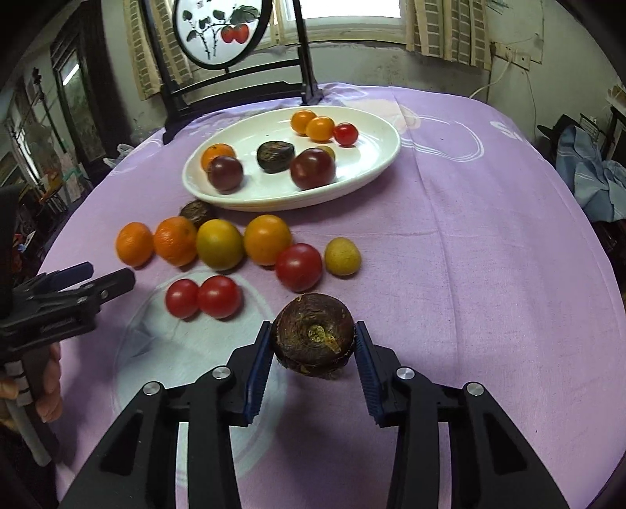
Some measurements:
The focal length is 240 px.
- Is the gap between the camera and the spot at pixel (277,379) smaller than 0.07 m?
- no
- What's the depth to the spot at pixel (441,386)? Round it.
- 0.07 m
